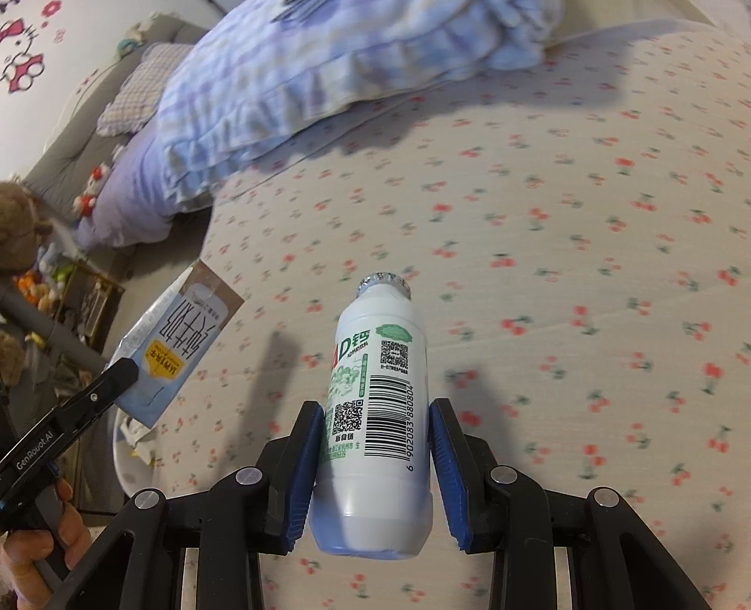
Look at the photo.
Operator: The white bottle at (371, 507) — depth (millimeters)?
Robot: 83 mm
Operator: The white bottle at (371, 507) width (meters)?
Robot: 0.034 m
